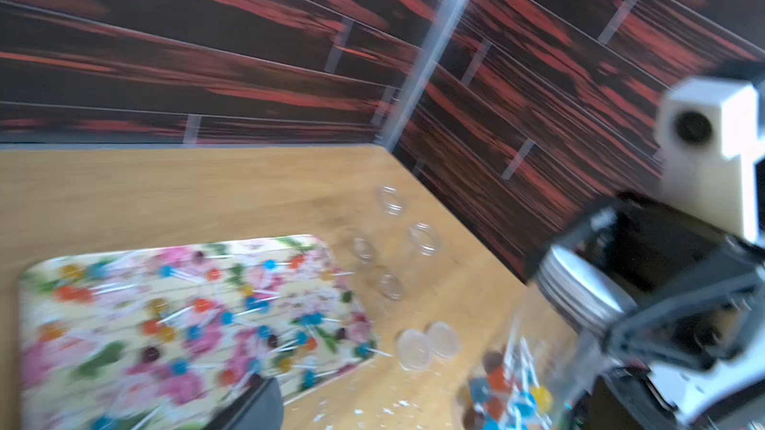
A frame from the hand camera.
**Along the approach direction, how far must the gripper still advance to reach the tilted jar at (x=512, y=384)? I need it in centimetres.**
6.3

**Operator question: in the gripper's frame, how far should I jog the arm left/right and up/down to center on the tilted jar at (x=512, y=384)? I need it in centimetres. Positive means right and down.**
[4.7, 8.1]

